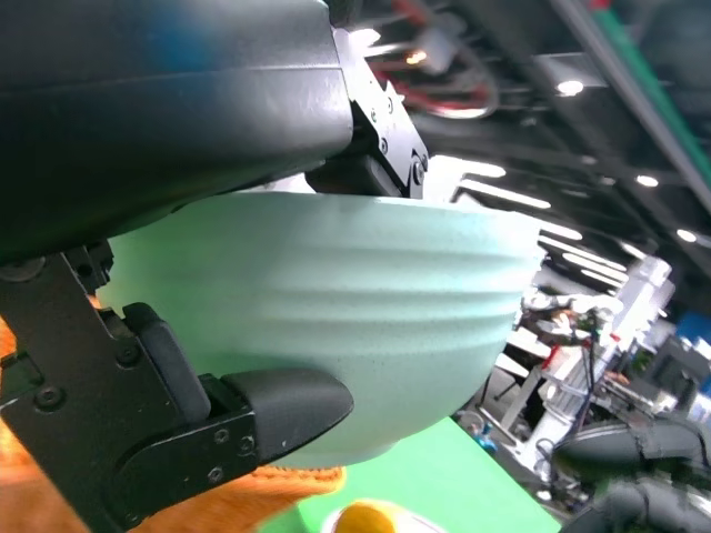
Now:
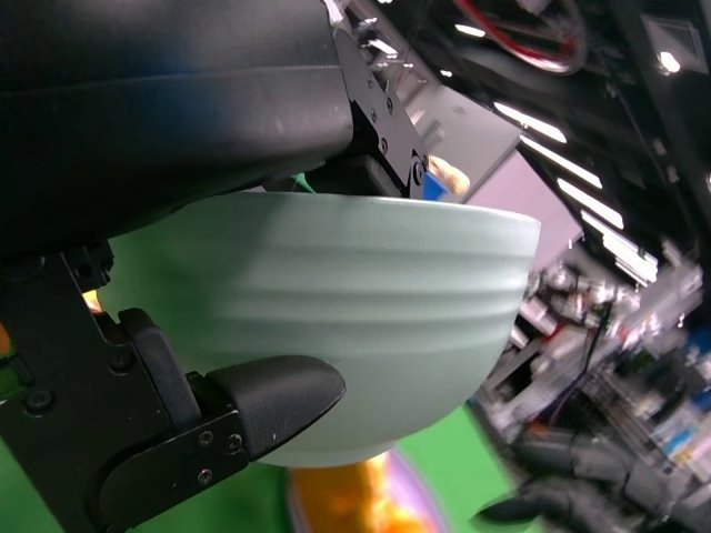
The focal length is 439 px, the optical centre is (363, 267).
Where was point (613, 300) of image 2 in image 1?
[595, 306]
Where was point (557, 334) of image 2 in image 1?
[554, 355]
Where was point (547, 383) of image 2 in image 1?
[561, 406]
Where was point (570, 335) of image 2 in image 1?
[567, 352]
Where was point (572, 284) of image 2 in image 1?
[552, 302]
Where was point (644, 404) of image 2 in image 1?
[660, 401]
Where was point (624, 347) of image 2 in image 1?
[622, 348]
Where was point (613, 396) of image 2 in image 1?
[629, 401]
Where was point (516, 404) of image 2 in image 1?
[537, 437]
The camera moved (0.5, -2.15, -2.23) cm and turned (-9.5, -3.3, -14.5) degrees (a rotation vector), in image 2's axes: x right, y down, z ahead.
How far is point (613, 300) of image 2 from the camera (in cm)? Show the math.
Same point in image 1: (595, 306)
Lens distortion: small
Corrected for the turn = (595, 306) rotated by (9.5, 3.3, 14.5) degrees = (617, 295)
Disparity in y = 295 - 300 = -5 px, too small to triangulate
Estimated depth ≈ 244.9 cm
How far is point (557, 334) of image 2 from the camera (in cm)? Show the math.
Same point in image 1: (554, 355)
Lens distortion: small
Corrected for the turn = (554, 355) rotated by (9.5, 3.3, 14.5) degrees = (559, 331)
Disparity in y = 331 - 334 = -3 px, too small to triangulate
Estimated depth ≈ 282.1 cm
